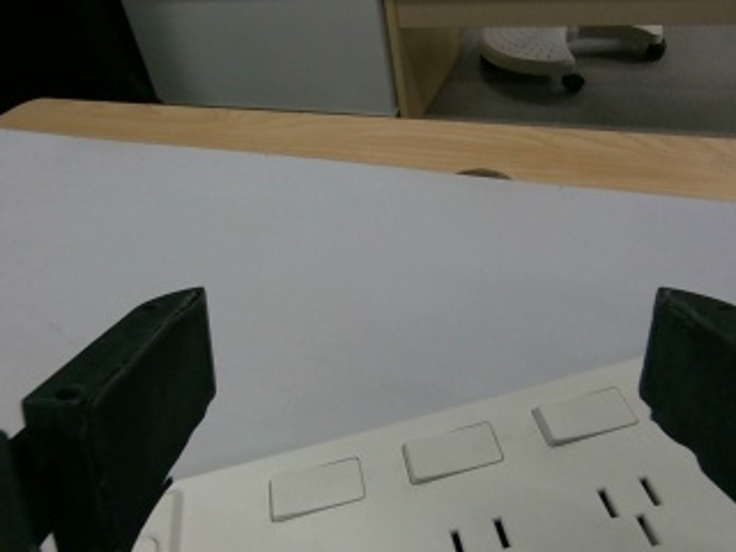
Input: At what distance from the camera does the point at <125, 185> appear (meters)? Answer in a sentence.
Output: The range from the camera to the point at <125, 185> is 0.363 metres.
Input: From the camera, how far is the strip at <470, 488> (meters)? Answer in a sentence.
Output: The photo places the strip at <470, 488> at a depth of 0.147 metres.
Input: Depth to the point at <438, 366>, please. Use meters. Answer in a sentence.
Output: Measured from the camera, the point at <438, 366> is 0.208 metres away.
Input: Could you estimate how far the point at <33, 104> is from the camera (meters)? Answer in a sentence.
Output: From the viewpoint of this photo, the point at <33, 104> is 0.570 metres away.
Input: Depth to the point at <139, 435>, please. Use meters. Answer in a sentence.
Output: The distance from the camera to the point at <139, 435> comes out to 0.070 metres.
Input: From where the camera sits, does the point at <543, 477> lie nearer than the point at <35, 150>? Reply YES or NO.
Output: YES.
